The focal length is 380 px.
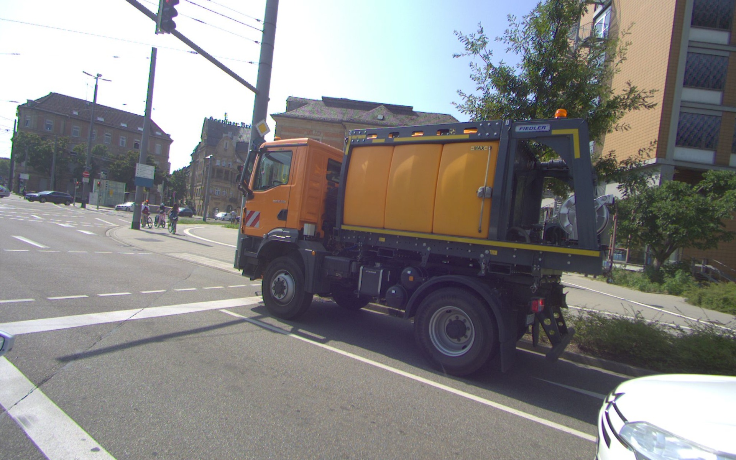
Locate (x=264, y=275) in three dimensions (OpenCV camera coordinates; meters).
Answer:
(-2.04, 0.65, 7.35)

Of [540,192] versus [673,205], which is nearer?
[540,192]

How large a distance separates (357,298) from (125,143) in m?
90.3

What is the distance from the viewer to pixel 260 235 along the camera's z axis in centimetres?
680

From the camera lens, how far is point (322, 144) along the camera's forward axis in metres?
6.67

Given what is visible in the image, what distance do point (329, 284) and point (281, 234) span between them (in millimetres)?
1155

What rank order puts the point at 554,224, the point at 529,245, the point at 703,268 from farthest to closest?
the point at 703,268 → the point at 554,224 → the point at 529,245

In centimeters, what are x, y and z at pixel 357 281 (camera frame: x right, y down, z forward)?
(-20, 67, 637)

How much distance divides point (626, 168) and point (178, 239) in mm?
18775

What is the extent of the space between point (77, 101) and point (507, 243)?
97942 mm

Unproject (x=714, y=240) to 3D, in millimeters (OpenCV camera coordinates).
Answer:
(17822, 33, 19562)

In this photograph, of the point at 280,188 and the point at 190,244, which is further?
the point at 190,244

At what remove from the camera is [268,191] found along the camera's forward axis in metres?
6.73

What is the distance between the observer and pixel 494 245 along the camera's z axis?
4.46 metres

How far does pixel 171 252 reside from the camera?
47.1 ft

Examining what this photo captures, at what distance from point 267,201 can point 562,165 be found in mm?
4851

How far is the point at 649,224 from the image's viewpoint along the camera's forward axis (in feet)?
72.0

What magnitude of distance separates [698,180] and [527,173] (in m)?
27.9

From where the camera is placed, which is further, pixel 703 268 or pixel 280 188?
pixel 703 268

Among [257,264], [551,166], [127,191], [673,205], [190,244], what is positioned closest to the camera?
[551,166]

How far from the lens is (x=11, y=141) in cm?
6285

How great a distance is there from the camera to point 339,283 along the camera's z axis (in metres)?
6.42

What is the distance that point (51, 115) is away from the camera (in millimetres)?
70871
